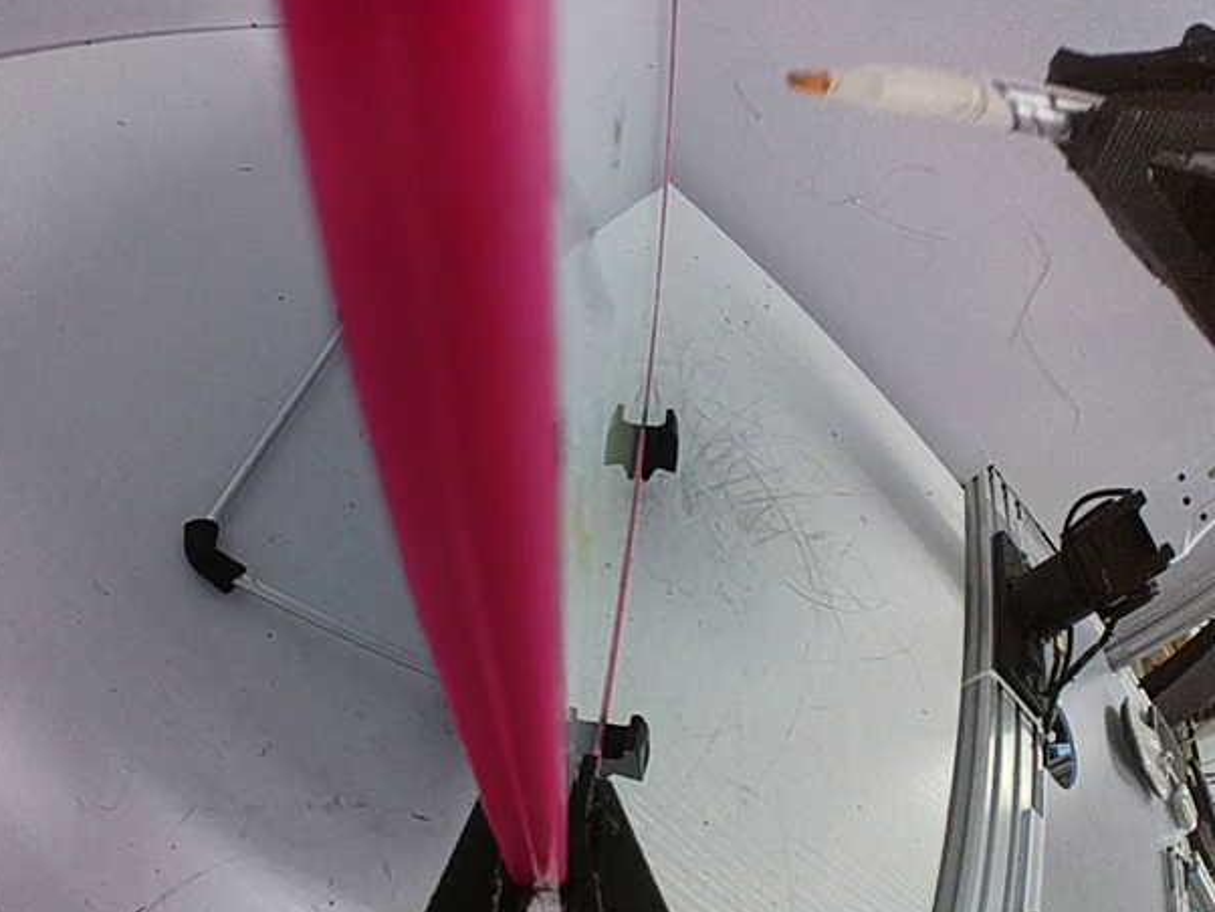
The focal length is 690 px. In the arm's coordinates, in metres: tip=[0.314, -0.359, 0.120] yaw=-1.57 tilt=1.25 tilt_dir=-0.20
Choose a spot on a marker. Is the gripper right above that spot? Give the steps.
Marker: at (957, 97)
Spot straight below the gripper: (344, 871)
Error right in the picture: about 0.020 m
Error up in the picture: about 0.083 m
Picture right, in the arm's axes = (cos(yaw), sin(yaw)) = (cos(-1.57), sin(-1.57)) = (0.001, -1.000)
Picture up, in the arm's axes = (-sin(yaw), cos(yaw)) = (1.000, 0.001)
Move = error right * picture right + error up * picture up = 0.020 * (0.001, -1.000) + 0.083 * (1.000, 0.001) = (0.083, -0.020) m
Goal = tip + move = (0.314, -0.359) + (0.083, -0.020) = (0.397, -0.379) m
Distance to move = sqrt(0.083^2 + (-0.020)^2) = 0.085 m
Lined up (within 0.02 m)? 0.085 >= 0.02, so no
